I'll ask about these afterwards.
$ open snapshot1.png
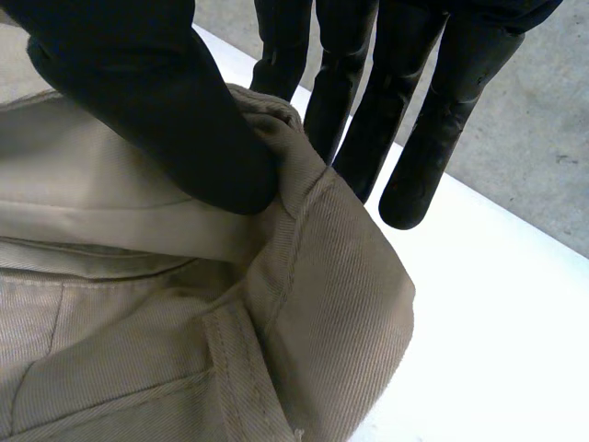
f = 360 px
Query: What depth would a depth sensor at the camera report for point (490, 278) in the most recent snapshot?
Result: approx. 35.2 cm
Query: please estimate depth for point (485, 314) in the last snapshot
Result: approx. 29.1 cm
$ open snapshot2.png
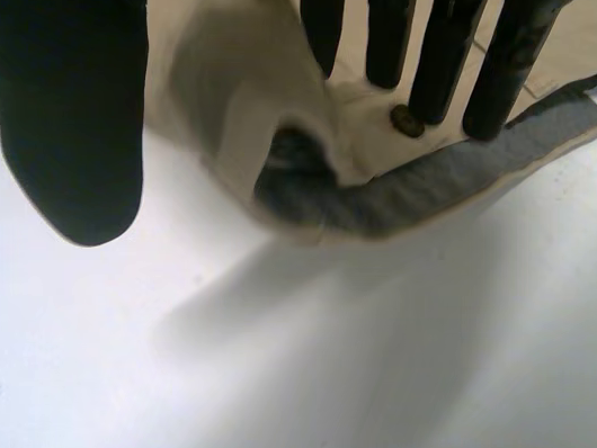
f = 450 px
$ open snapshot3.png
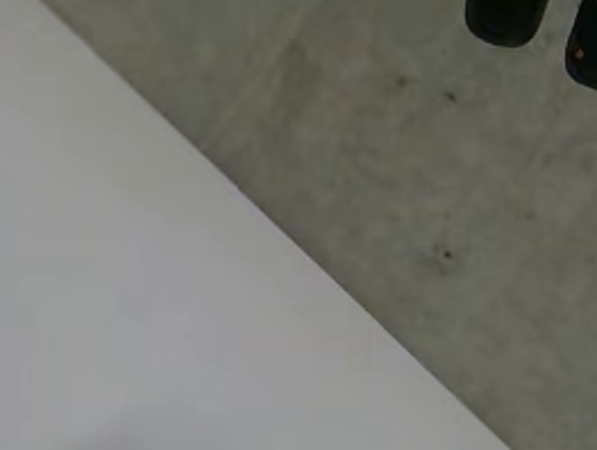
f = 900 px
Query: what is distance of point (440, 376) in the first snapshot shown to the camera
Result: approx. 21.1 cm
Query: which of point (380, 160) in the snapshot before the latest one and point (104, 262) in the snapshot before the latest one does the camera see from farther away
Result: point (380, 160) in the snapshot before the latest one
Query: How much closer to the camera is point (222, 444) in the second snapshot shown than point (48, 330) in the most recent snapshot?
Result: 28.4 cm
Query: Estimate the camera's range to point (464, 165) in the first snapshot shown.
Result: approx. 60.1 cm
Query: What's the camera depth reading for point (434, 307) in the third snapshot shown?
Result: approx. 70.3 cm
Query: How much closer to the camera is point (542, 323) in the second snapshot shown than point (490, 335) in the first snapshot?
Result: 10.0 cm
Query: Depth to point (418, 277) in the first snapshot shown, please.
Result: approx. 29.2 cm
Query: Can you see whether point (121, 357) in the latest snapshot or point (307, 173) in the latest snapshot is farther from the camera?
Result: point (307, 173) in the latest snapshot
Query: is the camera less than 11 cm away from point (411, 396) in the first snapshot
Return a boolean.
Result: false
